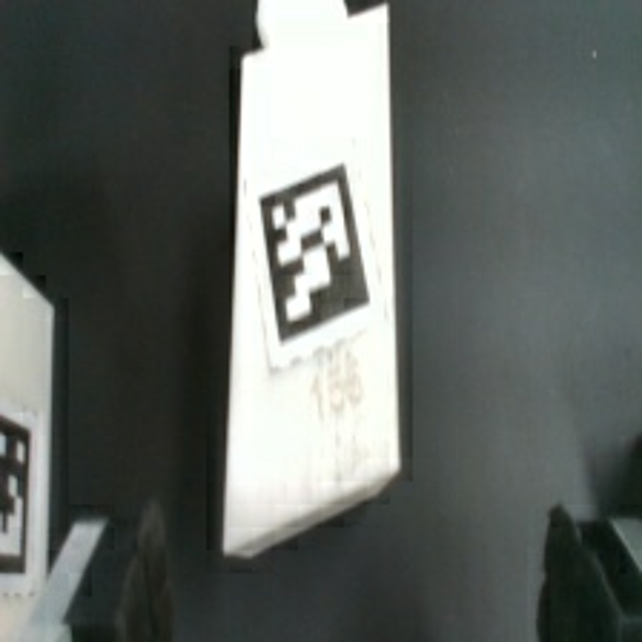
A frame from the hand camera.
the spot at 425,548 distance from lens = 12.3 cm
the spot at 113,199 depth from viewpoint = 13.7 cm
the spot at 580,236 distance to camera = 14.0 cm
